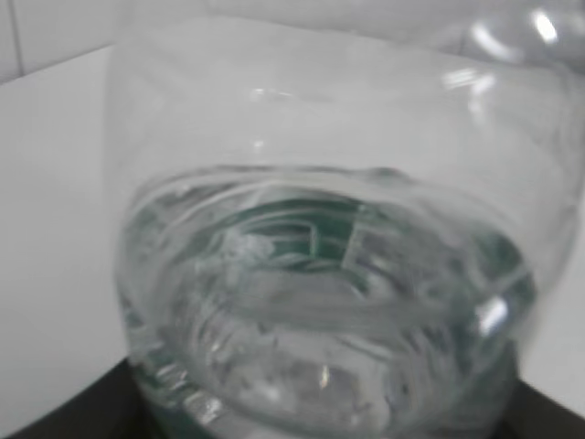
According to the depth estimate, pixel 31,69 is three hundred ninety-four millimetres from the camera.
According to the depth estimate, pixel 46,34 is four hundred one millimetres from the camera.
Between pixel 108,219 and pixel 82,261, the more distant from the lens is pixel 108,219.
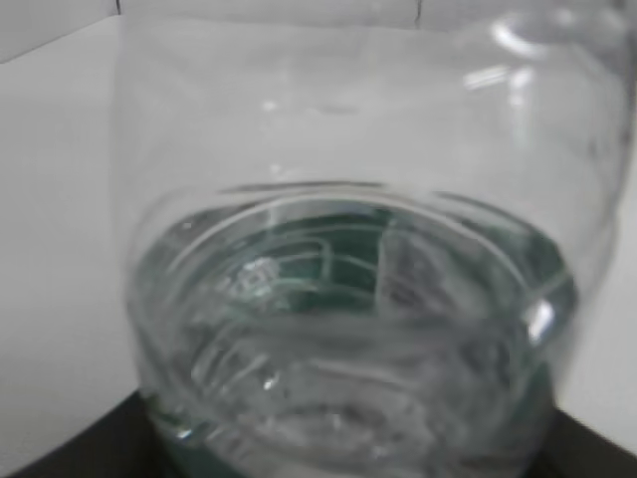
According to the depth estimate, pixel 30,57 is four hundred seventy-eight millimetres from the camera.
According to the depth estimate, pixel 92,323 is one hundred eighty-five millimetres from the camera.
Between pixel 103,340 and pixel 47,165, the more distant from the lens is pixel 47,165.
